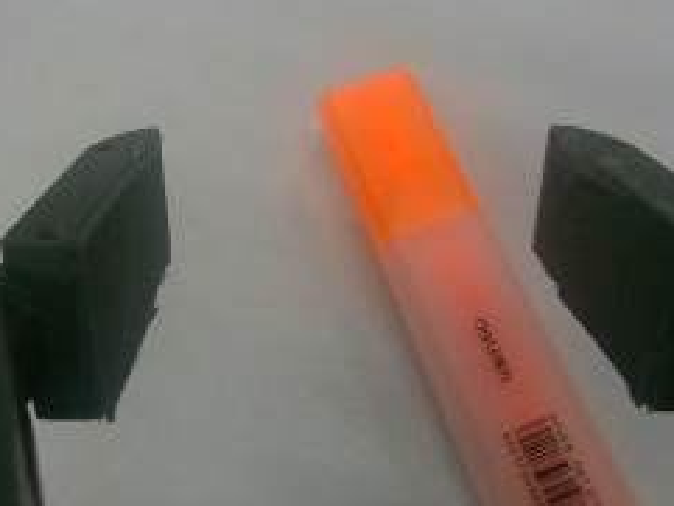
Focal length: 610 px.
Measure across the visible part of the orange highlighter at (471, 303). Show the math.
Real size: about 2.3 cm
Endpoints: (411, 335), (515, 280)
Size in the image = sqrt((515 - 411)^2 + (335 - 280)^2) = 118 px
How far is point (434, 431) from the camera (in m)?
0.123
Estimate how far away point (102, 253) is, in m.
0.073
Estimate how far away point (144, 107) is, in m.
0.162
